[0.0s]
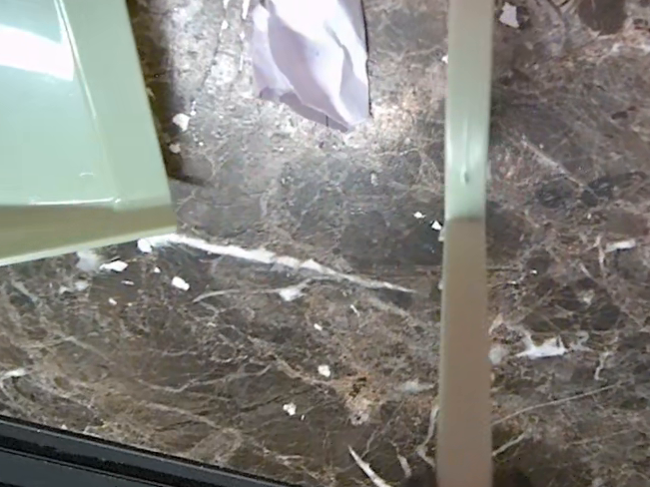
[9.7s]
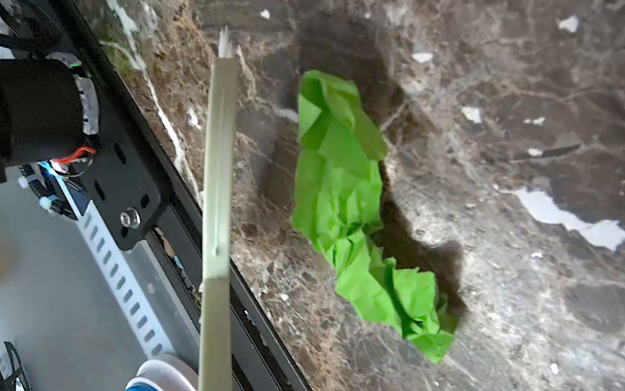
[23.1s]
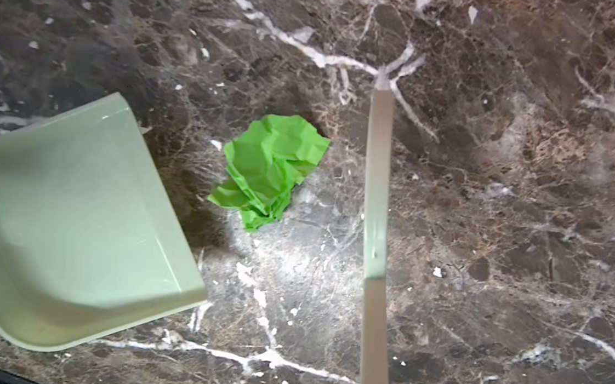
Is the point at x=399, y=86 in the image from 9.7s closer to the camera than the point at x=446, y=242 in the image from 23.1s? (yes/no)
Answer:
yes
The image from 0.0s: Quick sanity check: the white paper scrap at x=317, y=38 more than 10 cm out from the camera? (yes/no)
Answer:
yes
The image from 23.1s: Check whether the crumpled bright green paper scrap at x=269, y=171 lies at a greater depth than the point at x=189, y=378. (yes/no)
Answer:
no
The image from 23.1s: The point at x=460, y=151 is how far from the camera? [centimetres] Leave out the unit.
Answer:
23.2
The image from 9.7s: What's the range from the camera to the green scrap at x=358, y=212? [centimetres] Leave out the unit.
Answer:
18.8
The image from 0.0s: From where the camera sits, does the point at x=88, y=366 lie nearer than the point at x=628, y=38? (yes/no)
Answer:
no
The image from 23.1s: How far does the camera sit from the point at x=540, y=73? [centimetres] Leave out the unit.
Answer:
21.1
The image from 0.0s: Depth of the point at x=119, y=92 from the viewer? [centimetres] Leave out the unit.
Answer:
22.6
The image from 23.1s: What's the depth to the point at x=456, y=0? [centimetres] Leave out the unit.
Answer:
21.6
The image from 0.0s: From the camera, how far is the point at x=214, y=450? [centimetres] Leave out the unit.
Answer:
33.0
